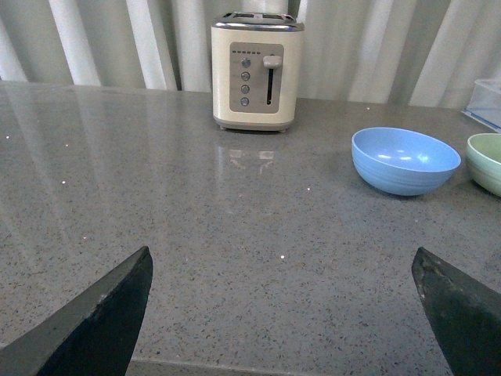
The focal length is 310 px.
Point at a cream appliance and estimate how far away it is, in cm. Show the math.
Pixel: (256, 46)
Opposite edges: (212, 69), (299, 73)
Size in the image = √((299 − 212)² + (73 − 69)²) = 87 px
Real size ≈ 14.6 cm
Depth = focal length × real size ÷ size in the image = 310 × 14.6 ÷ 87 = 52.0 cm
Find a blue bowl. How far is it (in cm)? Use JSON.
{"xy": [395, 174], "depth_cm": 37.1}
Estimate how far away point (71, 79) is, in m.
0.823
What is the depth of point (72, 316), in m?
0.068
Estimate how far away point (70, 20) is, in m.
0.721
